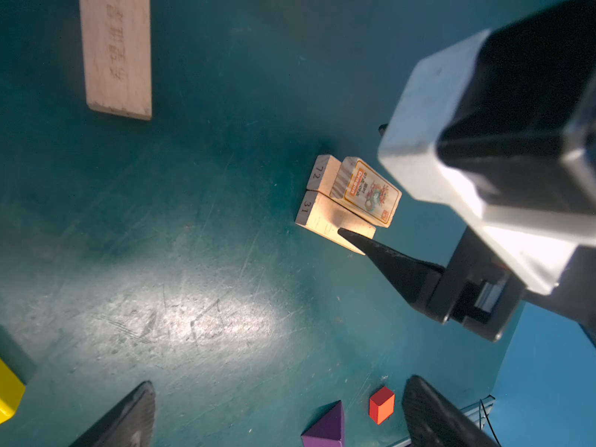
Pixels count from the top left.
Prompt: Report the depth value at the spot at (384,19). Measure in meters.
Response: About 0.208 m.

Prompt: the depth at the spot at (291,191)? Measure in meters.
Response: Around 0.186 m.

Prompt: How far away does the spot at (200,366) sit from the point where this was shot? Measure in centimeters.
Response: Its depth is about 16.7 cm.

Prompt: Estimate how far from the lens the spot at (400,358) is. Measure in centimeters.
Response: The camera is 33.1 cm from the spot at (400,358).

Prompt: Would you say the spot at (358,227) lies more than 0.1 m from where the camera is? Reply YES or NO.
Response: YES.

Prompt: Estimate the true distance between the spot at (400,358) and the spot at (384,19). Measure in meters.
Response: Roughly 0.340 m.

